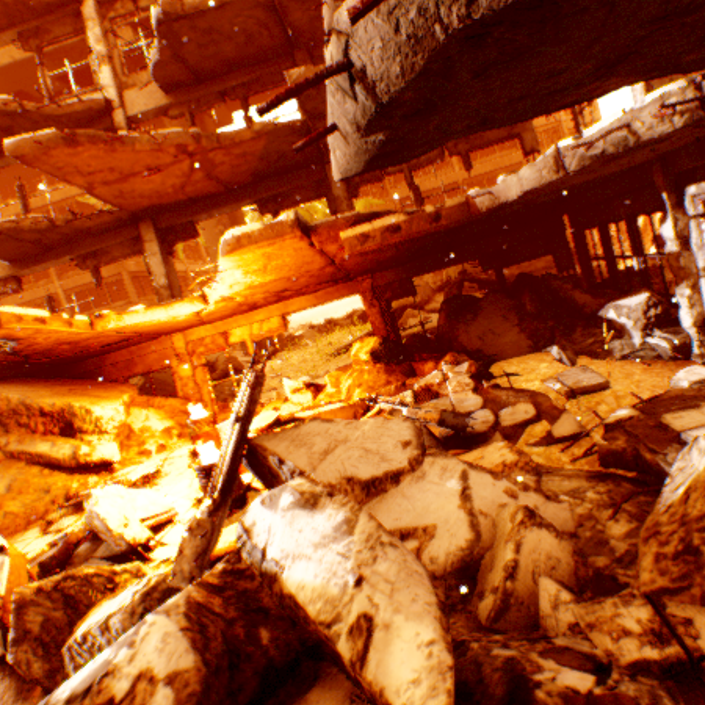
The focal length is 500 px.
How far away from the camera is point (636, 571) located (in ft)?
9.46

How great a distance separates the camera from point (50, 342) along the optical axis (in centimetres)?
1058

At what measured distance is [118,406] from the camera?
11.1 metres

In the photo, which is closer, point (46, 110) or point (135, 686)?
point (135, 686)

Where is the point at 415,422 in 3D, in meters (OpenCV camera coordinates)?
(0.69, 0.73, 5.22)

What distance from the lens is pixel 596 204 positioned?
31.8 ft

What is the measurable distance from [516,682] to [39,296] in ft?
145

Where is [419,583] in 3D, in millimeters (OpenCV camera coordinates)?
(302, 1010, 2184)

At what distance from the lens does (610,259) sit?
992 cm

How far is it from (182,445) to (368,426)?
25.2 feet

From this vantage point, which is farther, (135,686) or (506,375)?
(506,375)

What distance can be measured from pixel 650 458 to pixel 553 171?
3.22 m

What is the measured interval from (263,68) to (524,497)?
1267 cm

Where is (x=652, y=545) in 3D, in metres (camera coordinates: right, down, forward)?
(1.80, 1.15, 2.83)

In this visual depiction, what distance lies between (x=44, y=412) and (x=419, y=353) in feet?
25.8

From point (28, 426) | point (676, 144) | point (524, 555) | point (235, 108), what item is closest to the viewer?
point (524, 555)

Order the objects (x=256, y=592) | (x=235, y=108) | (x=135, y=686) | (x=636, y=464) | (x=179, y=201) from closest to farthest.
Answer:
(x=135, y=686)
(x=256, y=592)
(x=636, y=464)
(x=179, y=201)
(x=235, y=108)

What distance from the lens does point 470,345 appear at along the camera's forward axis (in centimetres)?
1007

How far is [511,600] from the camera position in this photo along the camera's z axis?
3.18m

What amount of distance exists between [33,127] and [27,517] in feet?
31.3

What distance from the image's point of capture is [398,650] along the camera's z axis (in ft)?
6.50

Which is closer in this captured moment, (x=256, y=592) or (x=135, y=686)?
(x=135, y=686)

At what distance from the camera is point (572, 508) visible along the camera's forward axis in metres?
4.06
